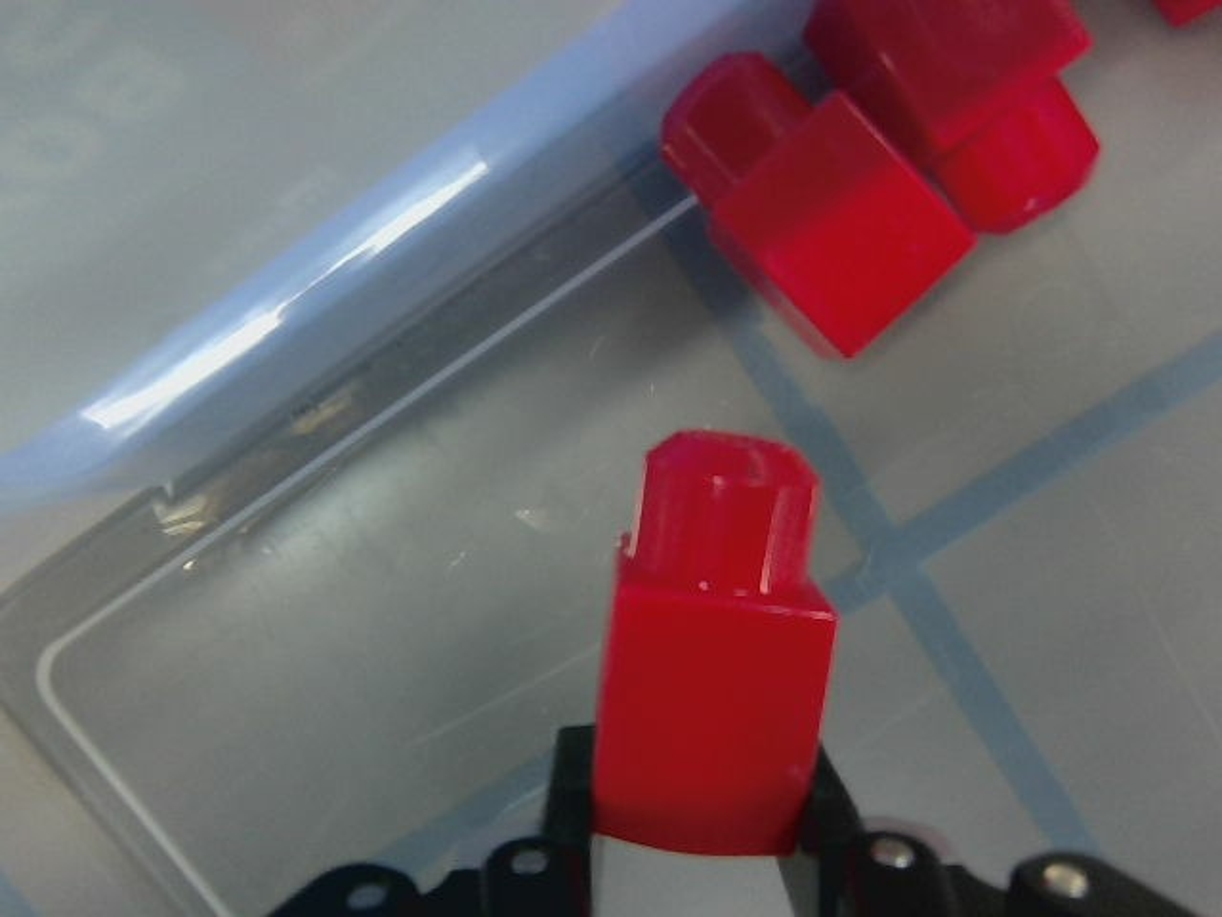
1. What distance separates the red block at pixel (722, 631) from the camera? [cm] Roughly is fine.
12
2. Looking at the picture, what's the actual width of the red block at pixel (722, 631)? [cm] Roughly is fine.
3
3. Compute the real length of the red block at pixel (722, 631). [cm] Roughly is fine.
6
